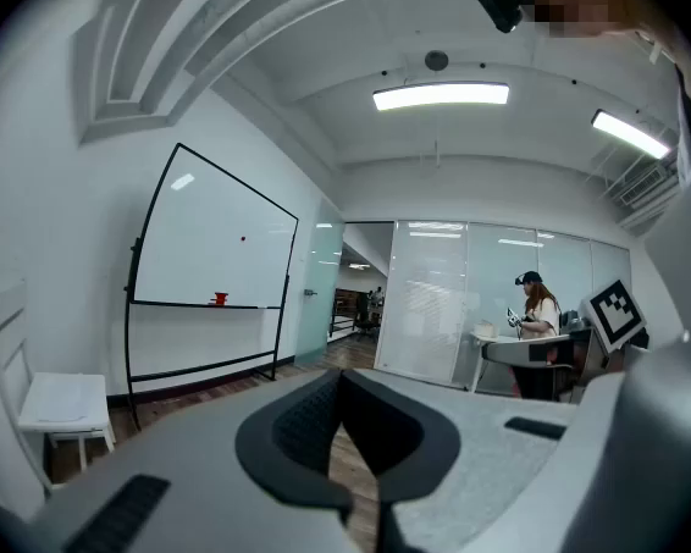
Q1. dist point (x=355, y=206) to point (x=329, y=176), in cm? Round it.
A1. roughly 70 cm

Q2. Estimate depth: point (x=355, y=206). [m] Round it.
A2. Depth: 3.17 m.

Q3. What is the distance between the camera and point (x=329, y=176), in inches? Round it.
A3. The camera is 115 in from point (x=329, y=176).

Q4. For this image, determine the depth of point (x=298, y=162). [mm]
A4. I'd estimate 2129 mm.

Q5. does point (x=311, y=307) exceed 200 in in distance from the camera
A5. no

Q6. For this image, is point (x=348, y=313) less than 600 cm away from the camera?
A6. yes

